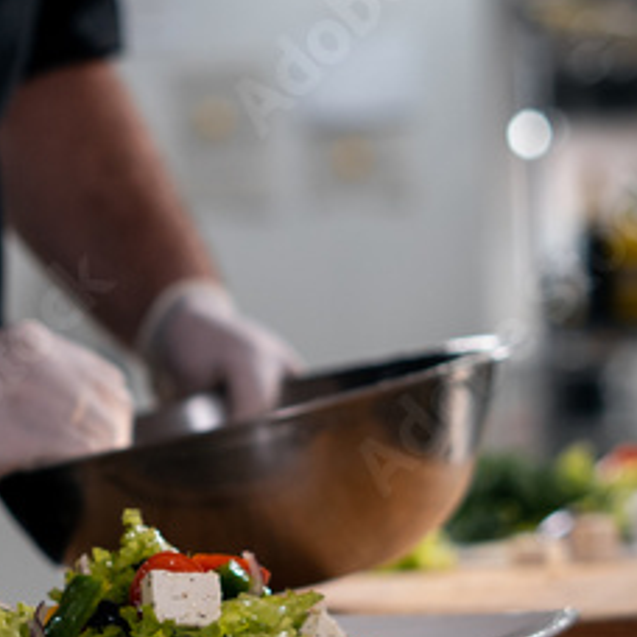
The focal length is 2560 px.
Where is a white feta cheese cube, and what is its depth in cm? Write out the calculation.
Pixel: (182, 596)
Edges: (143, 588), (219, 602)
Apparent size = √((219 - 143)² + (602 - 588)²) = 77 px
Actual size ≈ 2.7 cm
Depth = focal length · actual size / apparent size = 2560 · 2.7 / 77 = 89.8 cm
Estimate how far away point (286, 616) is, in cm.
90.7
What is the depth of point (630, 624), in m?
1.066
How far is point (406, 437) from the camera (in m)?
1.108
